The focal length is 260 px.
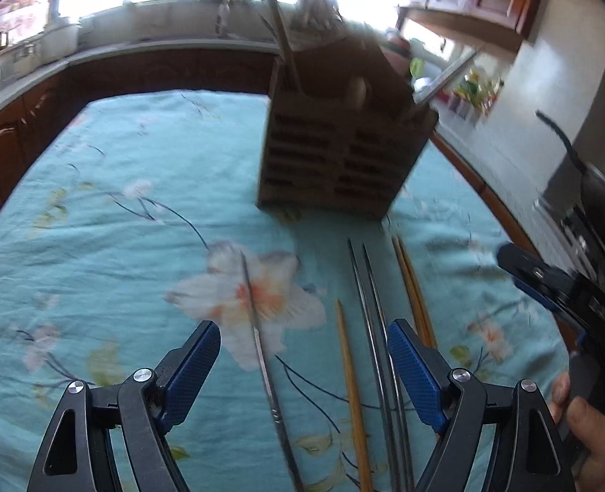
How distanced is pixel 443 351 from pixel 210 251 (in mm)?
212

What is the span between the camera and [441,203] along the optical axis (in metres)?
0.353

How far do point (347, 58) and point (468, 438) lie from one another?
272mm

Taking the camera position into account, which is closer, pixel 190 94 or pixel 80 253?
pixel 80 253

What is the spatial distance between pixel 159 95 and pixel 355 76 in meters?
0.409

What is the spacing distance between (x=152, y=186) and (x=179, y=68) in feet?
3.412

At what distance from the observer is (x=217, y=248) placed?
0.204 metres

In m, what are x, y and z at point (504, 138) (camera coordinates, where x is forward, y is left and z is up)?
(0.626, -0.678, 0.366)

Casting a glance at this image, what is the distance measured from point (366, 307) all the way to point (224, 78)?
117.7 centimetres

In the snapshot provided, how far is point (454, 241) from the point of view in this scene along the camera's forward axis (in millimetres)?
292

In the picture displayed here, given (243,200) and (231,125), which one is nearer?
(243,200)

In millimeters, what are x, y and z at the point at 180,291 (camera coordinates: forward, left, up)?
(171, 87, -32)

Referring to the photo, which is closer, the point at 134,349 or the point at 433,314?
the point at 134,349

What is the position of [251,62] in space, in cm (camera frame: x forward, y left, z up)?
(93.2, 22.1, 80.9)

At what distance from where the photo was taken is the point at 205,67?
2.945 ft

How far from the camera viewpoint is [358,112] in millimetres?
185

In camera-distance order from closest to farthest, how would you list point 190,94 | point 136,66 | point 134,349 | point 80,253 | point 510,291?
point 134,349
point 80,253
point 510,291
point 190,94
point 136,66

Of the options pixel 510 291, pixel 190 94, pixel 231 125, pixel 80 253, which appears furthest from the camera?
pixel 190 94

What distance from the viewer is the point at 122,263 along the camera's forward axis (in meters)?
0.170

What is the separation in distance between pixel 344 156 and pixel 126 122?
1.153 ft

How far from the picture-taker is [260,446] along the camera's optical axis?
0.385 feet

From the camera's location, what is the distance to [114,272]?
0.536 feet

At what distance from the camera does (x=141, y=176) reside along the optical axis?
0.239m
